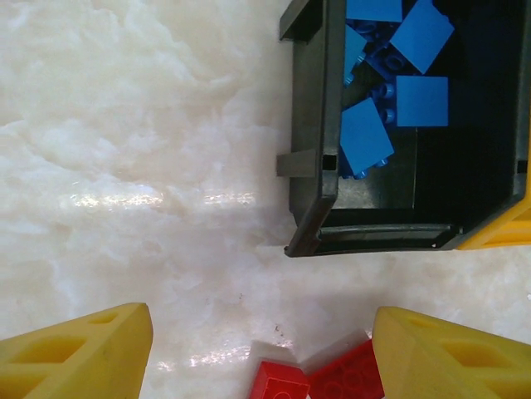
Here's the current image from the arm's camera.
How far must the jaws travel forward to reach the level of the blue plastic brick at <425, 31>? Round it. Don't use digits.
Answer:
Sixteen centimetres.
How far must the jaws travel forward to reach the level of the blue lego at <367, 149>? Round it. Don't use digits.
Answer:
Thirteen centimetres.
How far must the jaws travel forward to reach the level of the black plastic bin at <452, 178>? Round it. Don't use digits.
Answer:
Thirteen centimetres.
Verify: TCP axis passes within 3 centimetres of the blue lego at <367, 149>. True or false?
Answer:
False.
For alignment with the blue plastic brick at <425, 31>, what lateral step should the arm take? Round it. Don't use digits.
Answer:
Ten centimetres right.
What's the vertical misalignment between the gripper heading and the blue plastic brick at <425, 31>, seen in the wrist cam? Round it. Don't use digits.
Answer:
Eight centimetres up.
